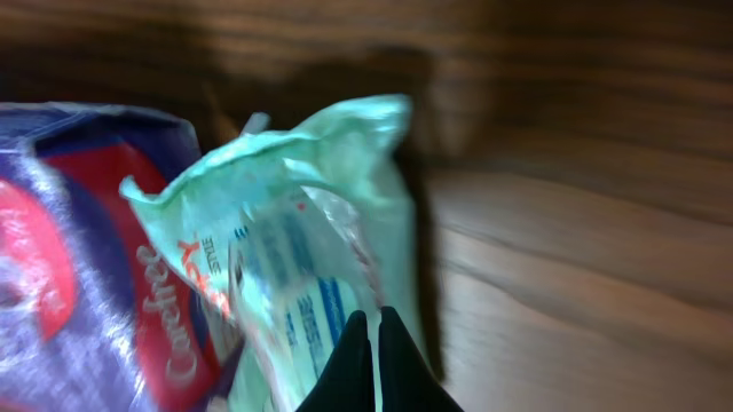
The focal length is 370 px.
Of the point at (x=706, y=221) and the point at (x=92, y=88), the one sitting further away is the point at (x=92, y=88).
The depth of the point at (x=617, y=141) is 9.6 centimetres.
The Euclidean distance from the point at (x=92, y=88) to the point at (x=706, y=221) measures 20.5 centimetres.
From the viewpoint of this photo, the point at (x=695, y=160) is 9.2 centimetres away.
